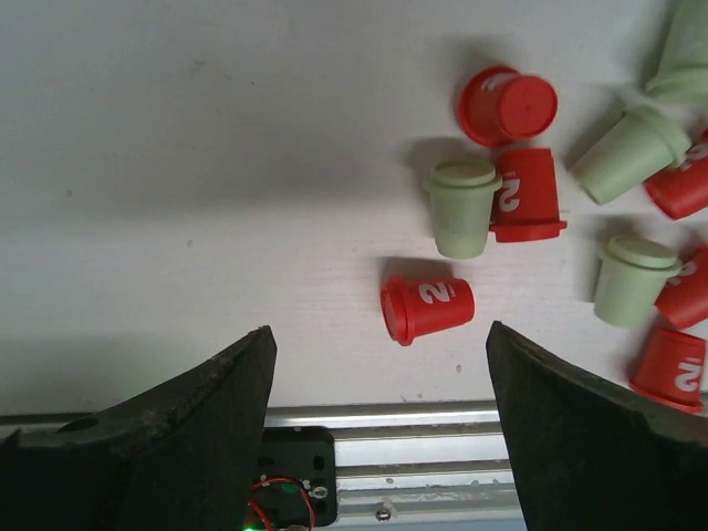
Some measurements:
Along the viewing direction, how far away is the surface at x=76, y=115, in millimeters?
211
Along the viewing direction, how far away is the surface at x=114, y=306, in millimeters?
243
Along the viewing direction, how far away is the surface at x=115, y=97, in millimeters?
209
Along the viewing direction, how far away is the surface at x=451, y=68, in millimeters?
209
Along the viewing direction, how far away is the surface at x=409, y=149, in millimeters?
220
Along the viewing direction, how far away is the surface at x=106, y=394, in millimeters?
260
